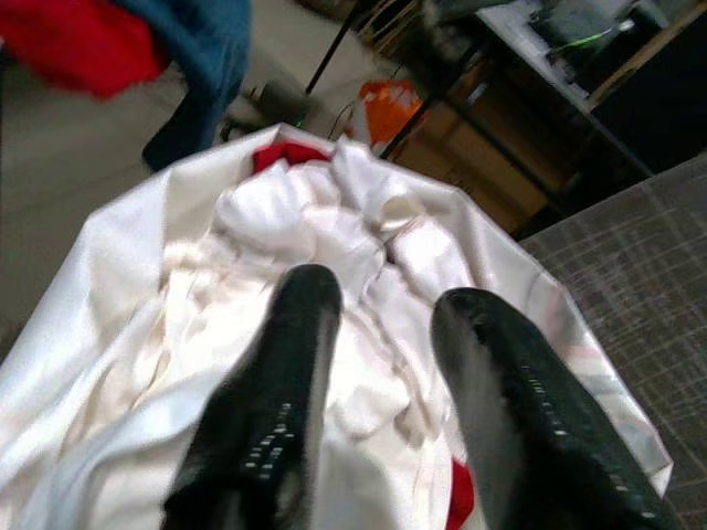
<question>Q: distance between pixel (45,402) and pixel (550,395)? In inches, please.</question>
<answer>My estimate is 6.7 in.</answer>
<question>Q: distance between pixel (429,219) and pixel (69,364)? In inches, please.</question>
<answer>My estimate is 10.2 in.</answer>
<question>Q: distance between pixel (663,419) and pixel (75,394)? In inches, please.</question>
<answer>My estimate is 18.0 in.</answer>
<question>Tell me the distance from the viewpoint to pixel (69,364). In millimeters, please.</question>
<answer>It's roughly 168 mm from the lens.</answer>
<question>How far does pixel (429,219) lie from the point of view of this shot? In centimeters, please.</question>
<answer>About 35.2 cm from the camera.</answer>
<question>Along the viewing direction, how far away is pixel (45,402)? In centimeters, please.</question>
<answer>Pixel (45,402) sits about 15.8 cm away.</answer>
